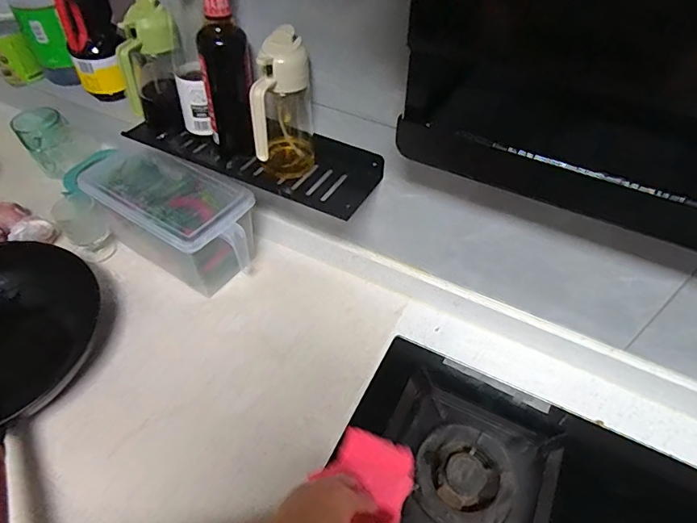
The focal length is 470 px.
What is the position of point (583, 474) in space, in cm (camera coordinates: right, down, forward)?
(30.6, 27.8, 61.6)

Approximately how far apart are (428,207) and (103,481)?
22.22 inches

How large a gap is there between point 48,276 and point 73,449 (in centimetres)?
29.0

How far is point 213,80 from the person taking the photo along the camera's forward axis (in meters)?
0.62

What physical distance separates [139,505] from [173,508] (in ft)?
0.14

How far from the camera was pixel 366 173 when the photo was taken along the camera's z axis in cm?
67.2

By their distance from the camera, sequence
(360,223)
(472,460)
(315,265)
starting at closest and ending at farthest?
(472,460)
(360,223)
(315,265)

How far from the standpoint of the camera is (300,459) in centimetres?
63.3

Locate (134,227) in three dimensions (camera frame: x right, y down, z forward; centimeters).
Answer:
(-38.2, -6.1, 84.4)

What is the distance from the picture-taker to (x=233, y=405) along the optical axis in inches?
26.78

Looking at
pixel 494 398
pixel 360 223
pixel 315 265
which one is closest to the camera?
pixel 494 398

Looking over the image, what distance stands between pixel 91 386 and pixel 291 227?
0.40 meters

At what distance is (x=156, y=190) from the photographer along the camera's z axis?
2.528ft

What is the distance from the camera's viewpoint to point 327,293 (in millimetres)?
818

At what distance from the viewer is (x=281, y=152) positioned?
0.67 meters

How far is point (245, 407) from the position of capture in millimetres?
678

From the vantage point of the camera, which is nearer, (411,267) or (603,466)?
(603,466)

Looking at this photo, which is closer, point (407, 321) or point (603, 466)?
point (603, 466)

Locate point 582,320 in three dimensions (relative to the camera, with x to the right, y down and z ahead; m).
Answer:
(0.335, 0.084, 0.679)

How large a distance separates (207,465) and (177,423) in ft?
0.25

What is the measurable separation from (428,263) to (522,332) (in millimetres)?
176

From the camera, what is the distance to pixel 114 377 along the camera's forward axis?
2.290ft
